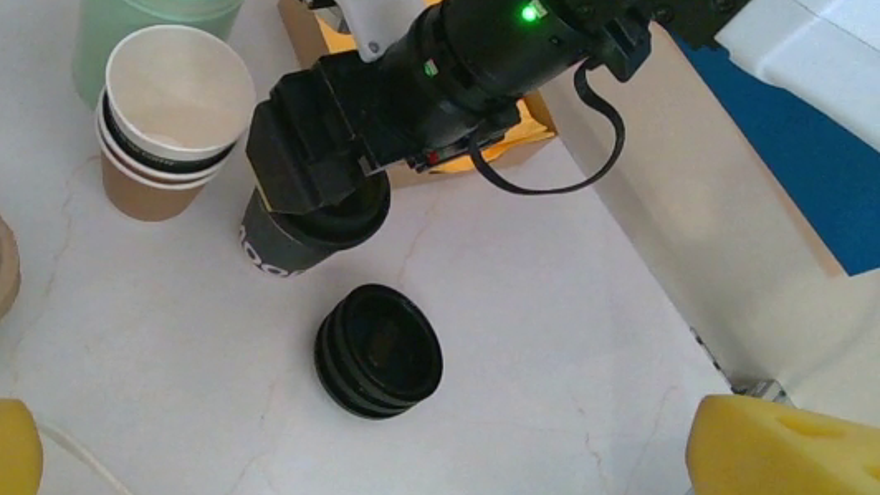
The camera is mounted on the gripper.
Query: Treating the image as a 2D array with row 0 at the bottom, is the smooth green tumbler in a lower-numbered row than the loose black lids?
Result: No.
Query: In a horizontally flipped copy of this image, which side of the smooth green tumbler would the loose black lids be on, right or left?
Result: Left.
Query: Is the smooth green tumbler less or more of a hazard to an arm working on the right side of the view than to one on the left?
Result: Less.
